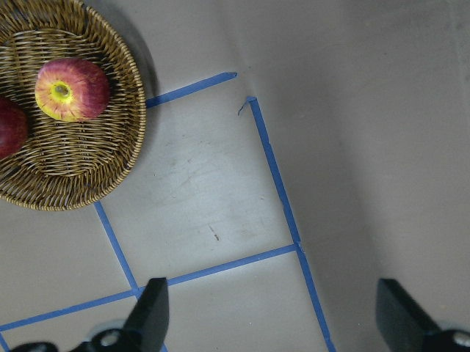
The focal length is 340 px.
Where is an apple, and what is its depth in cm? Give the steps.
Location: (72, 87)
Edges: (72, 58), (72, 121)
Apparent size = 121 − 58 = 63 px
True size ≈ 6.6 cm
Depth = focal length × true size ÷ apparent size = 340 × 6.6 ÷ 63 = 35.6 cm
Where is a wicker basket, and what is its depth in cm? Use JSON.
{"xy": [69, 164], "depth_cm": 42.7}
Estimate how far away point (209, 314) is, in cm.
47.7
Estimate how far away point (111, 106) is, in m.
0.41
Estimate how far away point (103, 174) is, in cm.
42.2
